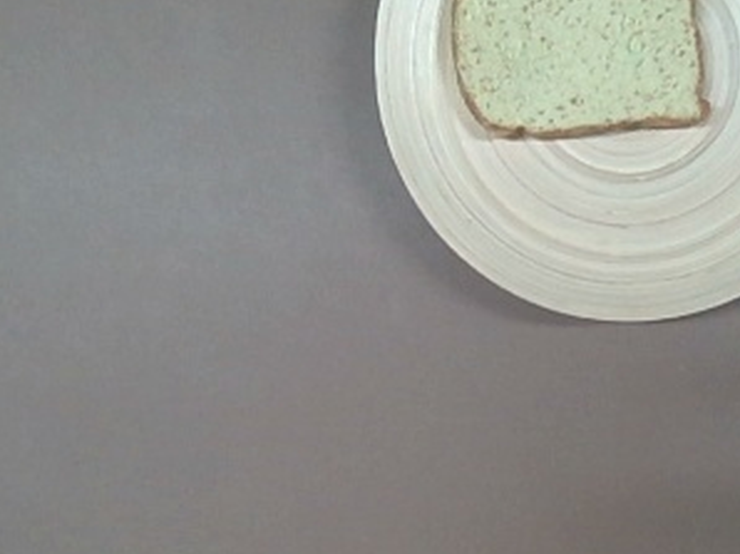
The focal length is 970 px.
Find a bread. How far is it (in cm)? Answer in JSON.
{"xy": [574, 33], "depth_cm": 55.8}
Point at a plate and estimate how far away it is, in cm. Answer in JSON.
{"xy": [646, 222], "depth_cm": 59.0}
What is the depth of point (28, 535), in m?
0.662
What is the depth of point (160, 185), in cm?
61.6
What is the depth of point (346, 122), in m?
0.606
